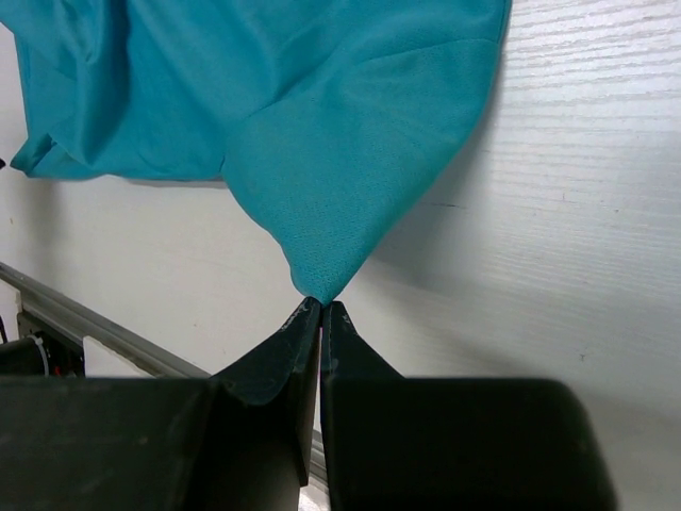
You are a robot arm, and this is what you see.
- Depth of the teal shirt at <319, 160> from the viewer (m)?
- Roughly 0.201 m
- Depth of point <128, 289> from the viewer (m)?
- Roughly 0.397 m
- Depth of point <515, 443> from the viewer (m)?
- Roughly 0.031 m
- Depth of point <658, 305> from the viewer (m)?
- Roughly 0.154 m
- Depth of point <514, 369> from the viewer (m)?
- Roughly 0.190 m
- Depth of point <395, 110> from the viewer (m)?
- Roughly 0.190 m
